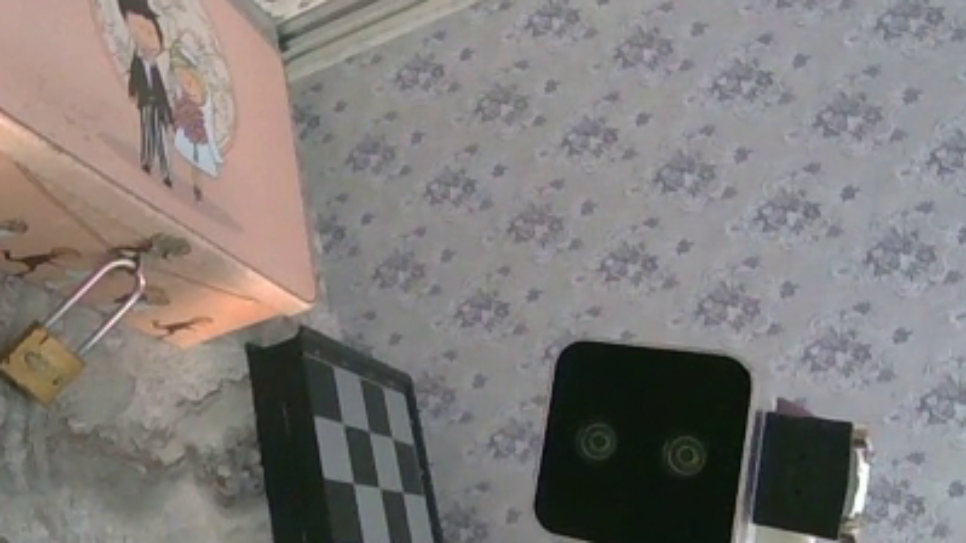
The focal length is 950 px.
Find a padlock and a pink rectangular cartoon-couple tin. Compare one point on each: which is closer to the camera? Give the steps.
Padlock: pixel (39, 367), depth ≈ 42.1 cm
Pink rectangular cartoon-couple tin: pixel (44, 90), depth ≈ 35.6 cm
Depths: 35.6 < 42.1
Closer to the camera: pink rectangular cartoon-couple tin
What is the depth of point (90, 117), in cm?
37.9
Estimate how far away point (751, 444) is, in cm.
17.6
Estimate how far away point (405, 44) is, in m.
0.861
